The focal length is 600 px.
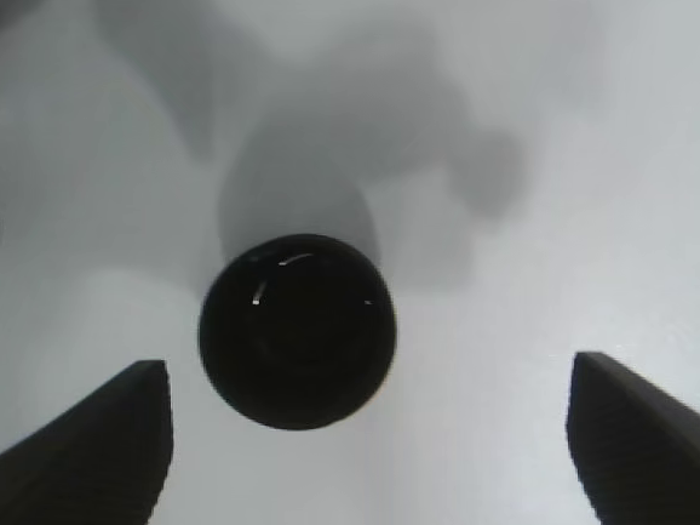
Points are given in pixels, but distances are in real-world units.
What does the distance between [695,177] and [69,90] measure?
188 mm

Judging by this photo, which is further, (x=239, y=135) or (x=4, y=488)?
(x=239, y=135)

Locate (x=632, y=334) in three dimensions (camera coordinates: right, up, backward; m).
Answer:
(0.088, -0.022, -0.190)

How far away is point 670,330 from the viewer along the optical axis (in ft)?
0.621

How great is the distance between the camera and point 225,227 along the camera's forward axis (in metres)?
0.184

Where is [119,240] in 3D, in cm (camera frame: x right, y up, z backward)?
(-7.0, 0.7, -18.5)

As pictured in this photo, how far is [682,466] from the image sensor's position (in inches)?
3.29

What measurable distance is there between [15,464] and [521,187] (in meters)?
0.149

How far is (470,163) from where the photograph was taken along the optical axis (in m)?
0.184

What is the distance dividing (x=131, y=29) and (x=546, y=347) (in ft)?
0.515

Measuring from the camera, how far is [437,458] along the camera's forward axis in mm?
199

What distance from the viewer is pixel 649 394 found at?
3.86 inches

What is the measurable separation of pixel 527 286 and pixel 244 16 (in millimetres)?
117

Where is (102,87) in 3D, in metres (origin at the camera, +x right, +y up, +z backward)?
(-0.073, 0.052, -0.179)

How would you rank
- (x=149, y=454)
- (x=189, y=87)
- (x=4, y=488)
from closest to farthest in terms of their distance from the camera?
(x=4, y=488) → (x=149, y=454) → (x=189, y=87)

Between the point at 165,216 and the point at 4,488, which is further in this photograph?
the point at 165,216

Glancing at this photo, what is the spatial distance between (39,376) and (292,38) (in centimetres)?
13.1

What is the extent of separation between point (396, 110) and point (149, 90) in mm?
73

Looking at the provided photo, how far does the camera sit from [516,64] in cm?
17.8

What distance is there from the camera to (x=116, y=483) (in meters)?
0.098

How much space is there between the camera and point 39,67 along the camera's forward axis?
0.590ft

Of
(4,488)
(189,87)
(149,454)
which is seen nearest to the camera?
(4,488)

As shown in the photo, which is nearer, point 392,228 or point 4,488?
point 4,488
